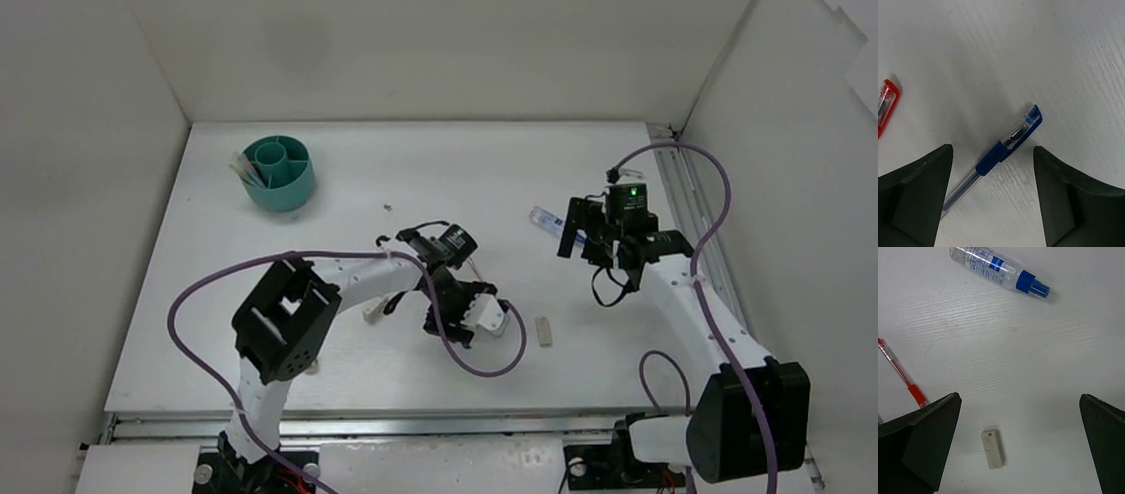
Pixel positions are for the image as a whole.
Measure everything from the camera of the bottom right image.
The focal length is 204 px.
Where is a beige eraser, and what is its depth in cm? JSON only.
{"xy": [992, 449], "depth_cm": 27.7}
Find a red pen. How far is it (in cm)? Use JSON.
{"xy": [902, 374], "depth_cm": 28.9}
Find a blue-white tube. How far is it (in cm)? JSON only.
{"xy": [1000, 271], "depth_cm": 23.1}
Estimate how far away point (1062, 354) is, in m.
0.259
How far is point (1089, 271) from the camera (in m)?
0.243
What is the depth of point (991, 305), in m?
0.264
